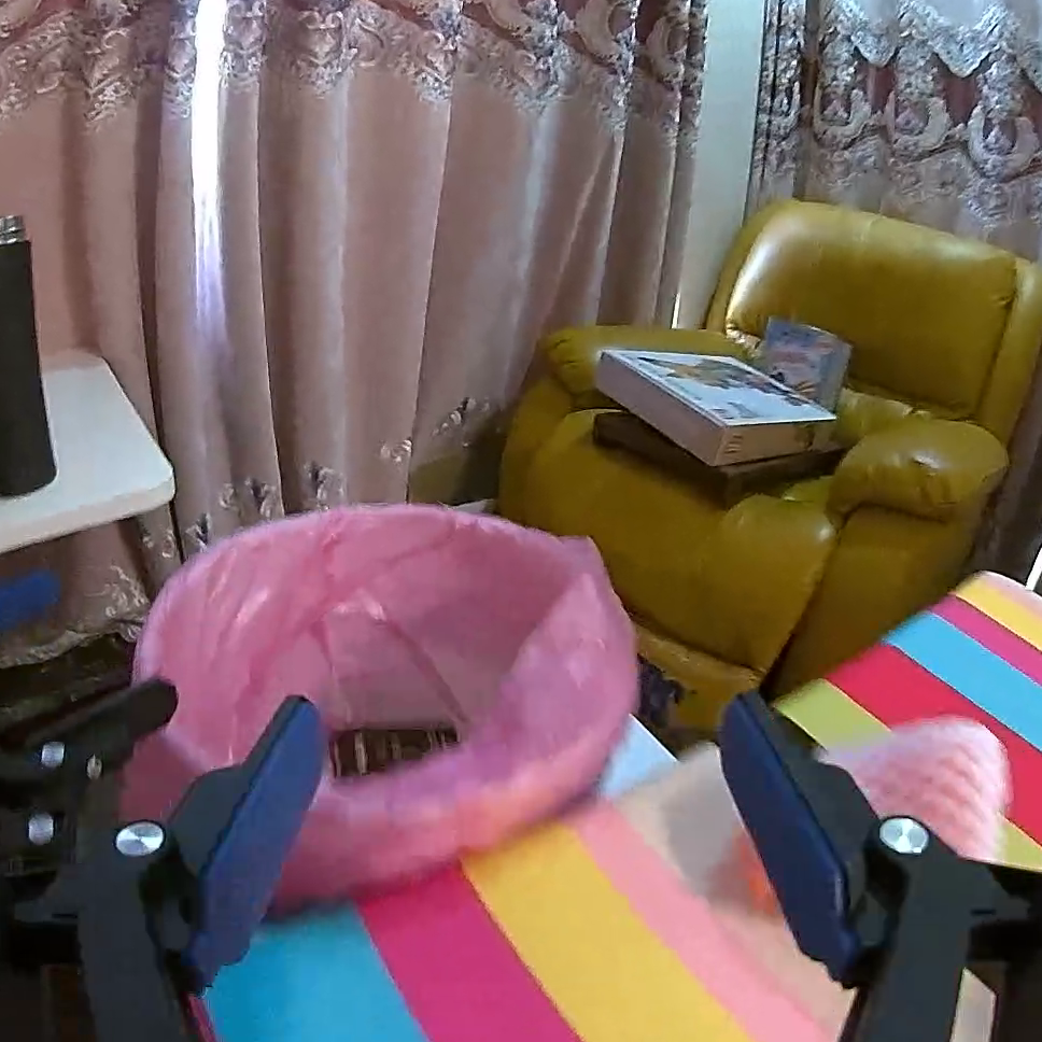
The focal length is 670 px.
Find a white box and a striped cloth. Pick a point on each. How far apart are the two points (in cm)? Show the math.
White box: pixel (719, 409), depth ≈ 99.2 cm
Striped cloth: pixel (534, 1036), depth ≈ 16.8 cm
Difference in the image plane ≈ 46.7 cm
Depth difference = 99.2 − 16.8 = 82.4 cm
Straight-line distance = √(difference in the image plane² + depth difference²) = √(46.7² + 82.4²) = 94.7 cm
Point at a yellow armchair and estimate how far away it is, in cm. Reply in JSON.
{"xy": [768, 589], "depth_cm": 91.6}
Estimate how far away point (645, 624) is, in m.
1.07
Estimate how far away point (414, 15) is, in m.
0.86
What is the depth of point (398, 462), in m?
1.27
